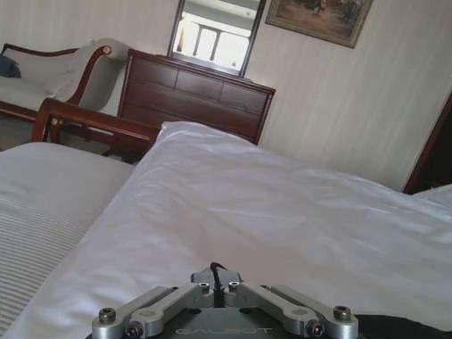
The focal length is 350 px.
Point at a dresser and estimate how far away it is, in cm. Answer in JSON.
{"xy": [166, 89], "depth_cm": 273.2}
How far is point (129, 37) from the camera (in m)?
3.059
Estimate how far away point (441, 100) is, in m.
3.110
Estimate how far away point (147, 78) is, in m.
2.712
